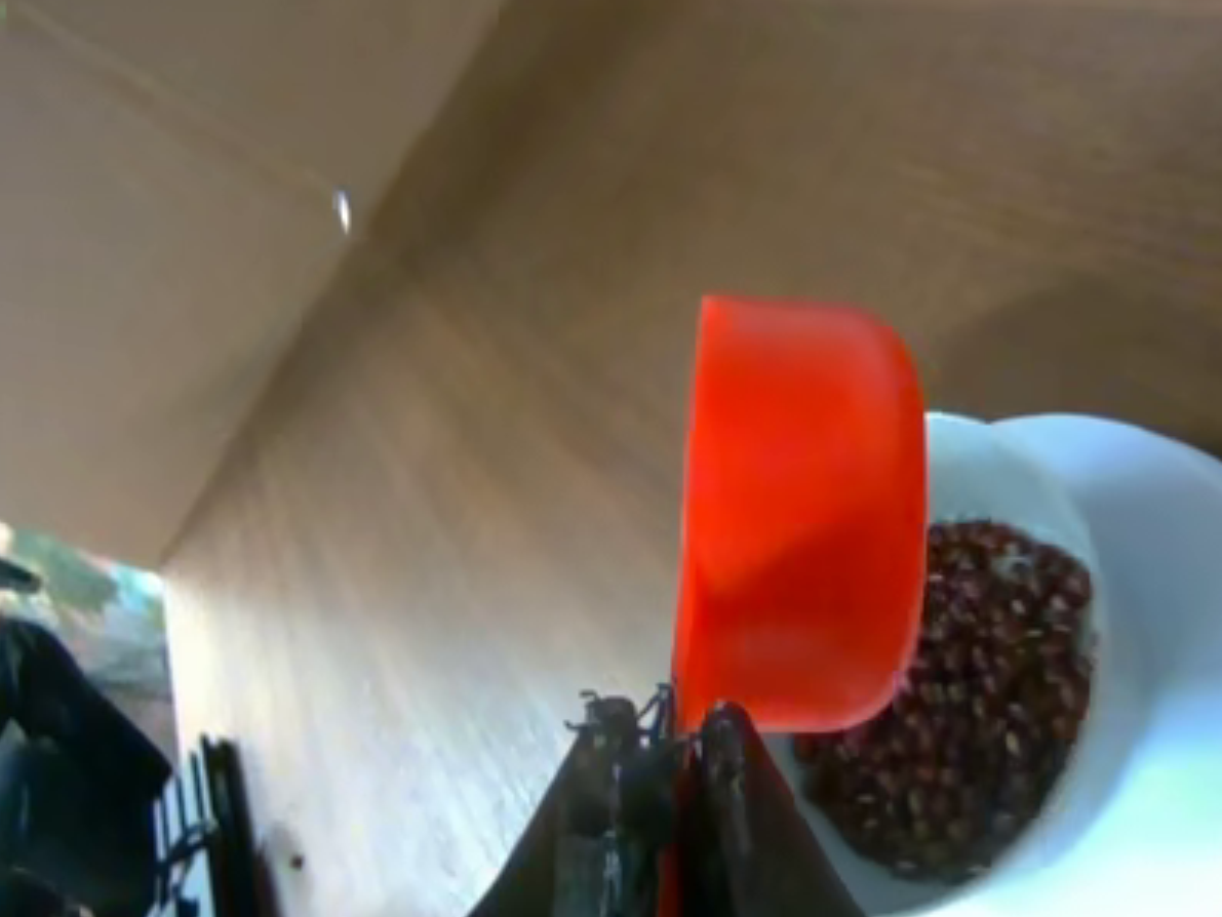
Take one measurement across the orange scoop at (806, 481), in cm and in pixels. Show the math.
True span ≈ 5.2 cm
Endpoints: (791, 731), (818, 307)
Apparent span = √((818 − 791)² + (731 − 307)²) = 425 px
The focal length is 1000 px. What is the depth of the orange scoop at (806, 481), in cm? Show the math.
Distance from the camera = focal length × true span / apparent span = 1000 × 5.2 / 425 = 12.2 cm
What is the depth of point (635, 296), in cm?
54.5
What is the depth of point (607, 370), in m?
0.53
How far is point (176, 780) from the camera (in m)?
0.66
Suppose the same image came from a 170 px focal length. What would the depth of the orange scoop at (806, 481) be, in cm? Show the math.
Distance from the camera = focal length × true span / apparent span = 170 × 5.2 / 425 = 2.1 cm
